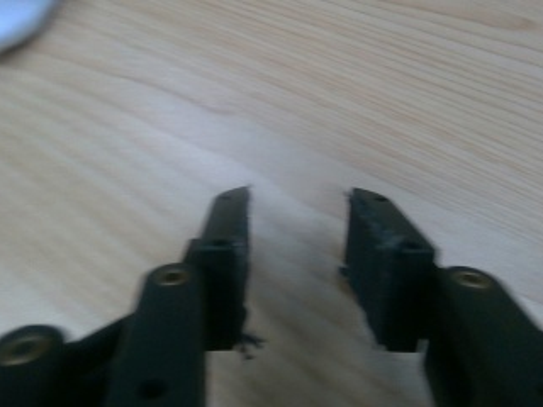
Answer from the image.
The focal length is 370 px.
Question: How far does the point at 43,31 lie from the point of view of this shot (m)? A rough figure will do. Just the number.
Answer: 0.15

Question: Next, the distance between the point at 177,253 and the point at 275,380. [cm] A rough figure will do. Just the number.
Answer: 5

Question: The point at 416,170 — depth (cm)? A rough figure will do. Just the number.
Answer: 13

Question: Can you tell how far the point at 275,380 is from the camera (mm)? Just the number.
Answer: 99

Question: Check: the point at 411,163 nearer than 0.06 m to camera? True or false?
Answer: False.

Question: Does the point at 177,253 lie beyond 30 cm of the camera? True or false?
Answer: False.

